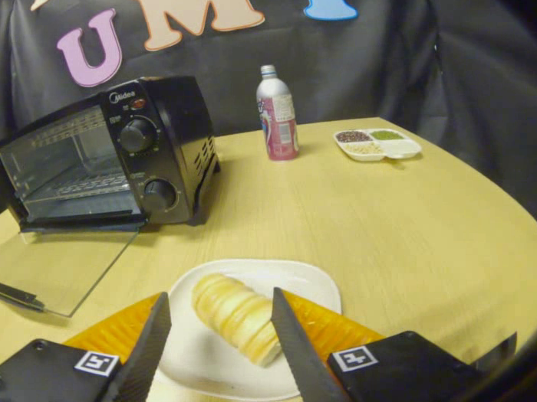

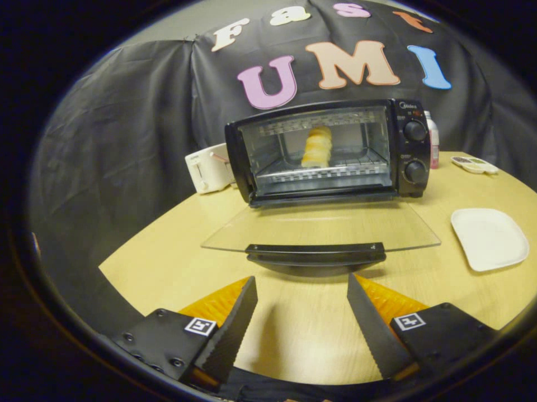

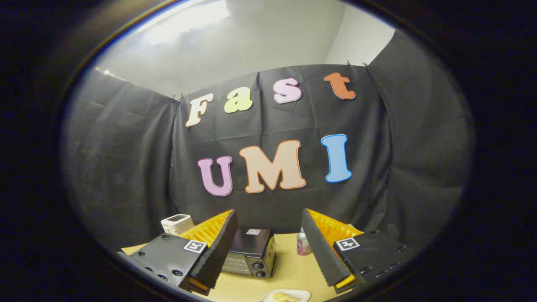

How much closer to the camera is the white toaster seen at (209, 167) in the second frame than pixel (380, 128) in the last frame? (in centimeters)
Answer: 10.2 cm
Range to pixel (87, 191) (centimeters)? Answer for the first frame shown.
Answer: 33.5 cm
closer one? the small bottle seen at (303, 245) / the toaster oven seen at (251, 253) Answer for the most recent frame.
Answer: the toaster oven
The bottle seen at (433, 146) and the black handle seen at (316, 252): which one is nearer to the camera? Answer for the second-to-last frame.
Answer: the black handle
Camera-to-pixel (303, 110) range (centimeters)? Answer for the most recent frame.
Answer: 77.2 cm
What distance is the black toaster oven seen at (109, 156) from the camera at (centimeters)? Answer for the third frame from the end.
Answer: 45.7 cm
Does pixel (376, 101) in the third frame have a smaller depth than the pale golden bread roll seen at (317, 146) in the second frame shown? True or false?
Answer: false
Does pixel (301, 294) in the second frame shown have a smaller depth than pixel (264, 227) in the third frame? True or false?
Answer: true
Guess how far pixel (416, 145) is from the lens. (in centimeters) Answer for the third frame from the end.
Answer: 41.3 cm
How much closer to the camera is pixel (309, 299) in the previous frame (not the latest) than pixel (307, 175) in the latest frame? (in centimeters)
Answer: 58.1 cm
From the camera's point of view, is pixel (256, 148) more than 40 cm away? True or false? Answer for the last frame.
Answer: true
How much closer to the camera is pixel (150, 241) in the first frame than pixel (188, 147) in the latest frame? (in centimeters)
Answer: 64.2 cm
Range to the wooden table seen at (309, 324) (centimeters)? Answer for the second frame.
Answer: 12.7 cm
